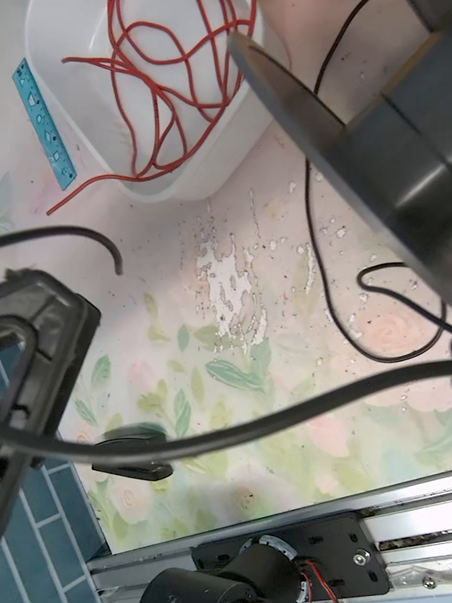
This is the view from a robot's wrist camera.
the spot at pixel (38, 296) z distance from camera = 10.2 centimeters
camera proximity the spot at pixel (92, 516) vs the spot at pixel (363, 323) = The spot at pixel (363, 323)
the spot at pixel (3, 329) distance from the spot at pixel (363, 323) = 27.5 centimeters
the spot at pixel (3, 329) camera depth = 10.1 centimeters
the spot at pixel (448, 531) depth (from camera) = 29.7 centimeters
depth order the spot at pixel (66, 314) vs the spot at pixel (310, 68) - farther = The spot at pixel (310, 68)
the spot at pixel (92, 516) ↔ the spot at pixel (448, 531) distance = 47.9 centimeters
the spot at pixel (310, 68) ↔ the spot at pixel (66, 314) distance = 32.2 centimeters
